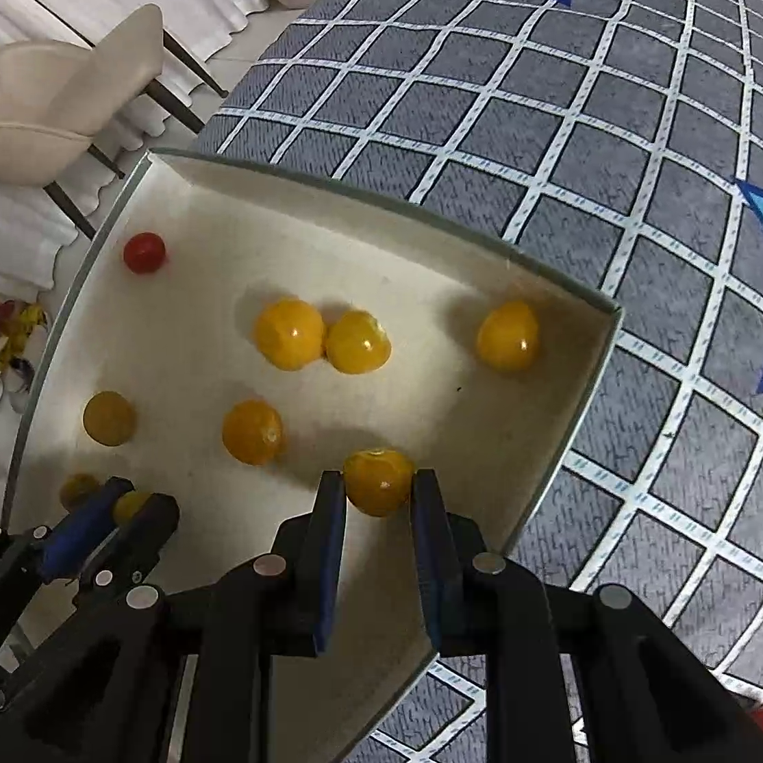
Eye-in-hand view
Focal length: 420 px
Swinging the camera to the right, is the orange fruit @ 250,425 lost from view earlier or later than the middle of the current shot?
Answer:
earlier
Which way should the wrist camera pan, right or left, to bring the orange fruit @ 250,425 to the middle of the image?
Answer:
left
